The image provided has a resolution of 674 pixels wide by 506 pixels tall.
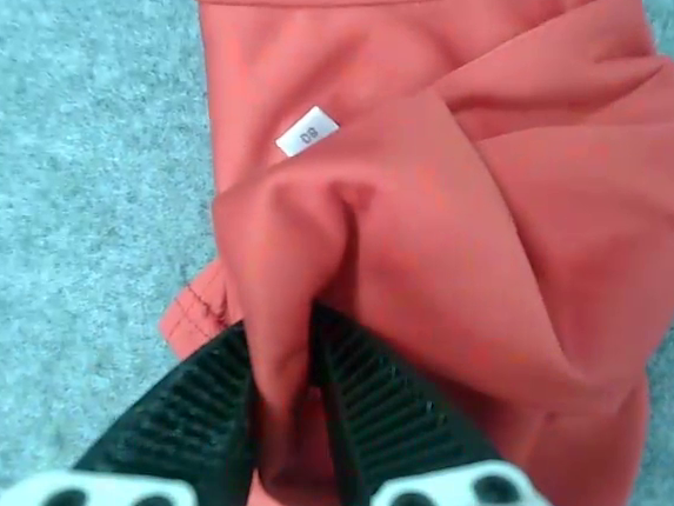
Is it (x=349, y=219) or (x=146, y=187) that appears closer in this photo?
(x=349, y=219)

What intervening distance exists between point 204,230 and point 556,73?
4.28 inches

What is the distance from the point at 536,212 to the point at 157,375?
12.5cm

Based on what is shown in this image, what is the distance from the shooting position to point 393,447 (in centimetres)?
8.9

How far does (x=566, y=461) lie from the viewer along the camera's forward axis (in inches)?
6.08

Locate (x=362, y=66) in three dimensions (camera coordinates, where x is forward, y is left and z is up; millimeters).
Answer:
(146, -7, 51)

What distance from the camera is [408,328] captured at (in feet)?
0.467

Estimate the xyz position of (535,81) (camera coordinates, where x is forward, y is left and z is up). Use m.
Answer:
(0.141, -0.052, 0.045)

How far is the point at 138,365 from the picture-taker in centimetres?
17.2

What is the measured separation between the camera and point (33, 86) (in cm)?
15.7

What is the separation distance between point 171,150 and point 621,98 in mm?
127

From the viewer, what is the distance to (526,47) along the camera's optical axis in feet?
0.460

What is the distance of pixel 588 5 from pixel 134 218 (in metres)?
0.141

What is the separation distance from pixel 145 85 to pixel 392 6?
0.074m

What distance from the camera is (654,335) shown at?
0.146 m

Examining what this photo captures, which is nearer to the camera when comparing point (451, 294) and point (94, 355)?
point (451, 294)

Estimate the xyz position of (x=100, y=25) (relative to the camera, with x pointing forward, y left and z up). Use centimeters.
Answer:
(15.3, 6.8, 6.5)

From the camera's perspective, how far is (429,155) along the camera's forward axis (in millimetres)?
136

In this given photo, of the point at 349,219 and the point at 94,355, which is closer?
the point at 349,219

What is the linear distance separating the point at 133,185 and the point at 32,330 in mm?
58

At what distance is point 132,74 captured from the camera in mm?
155
